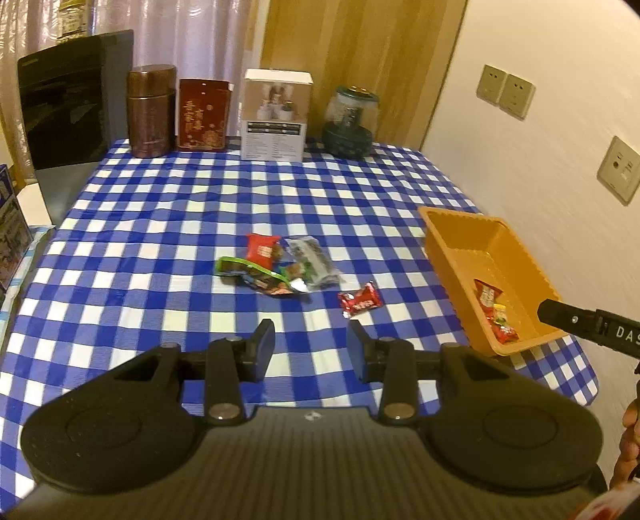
Between the point at column 287, row 358 and the point at column 274, row 37, what's closest to the camera? Return JSON.
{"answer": "point at column 287, row 358"}
Looking at this photo, is the point at column 359, row 229 farther from the camera than the point at column 331, row 316? Return JSON.
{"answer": true}
Is the point at column 231, row 367 nearer to the point the photo was taken from than the point at column 437, row 197? Return JSON.
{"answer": true}
